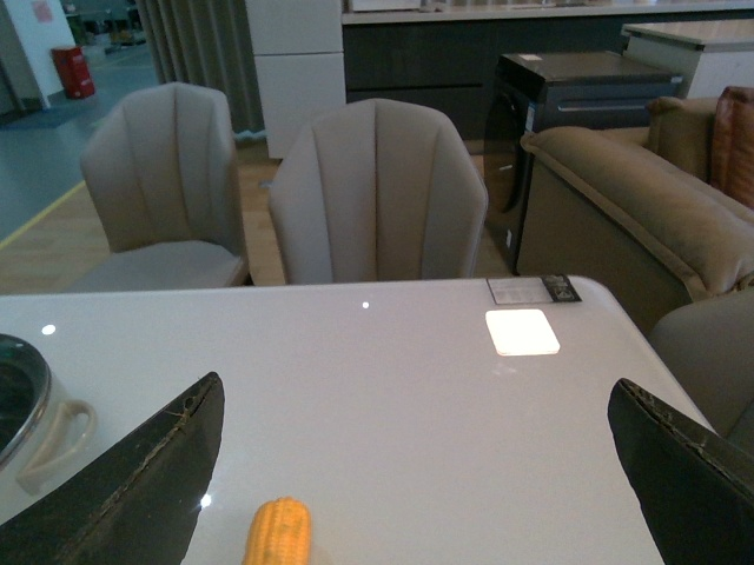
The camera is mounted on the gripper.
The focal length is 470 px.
If you guide a person facing the camera toward the pot at (48,429) by clock directions, with 12 straight ahead, is it closer to 3 o'clock or 9 o'clock?
3 o'clock
To keep a napkin apart from the pot at (48,429), which side of the photo, right or left, should it be placed on?
right
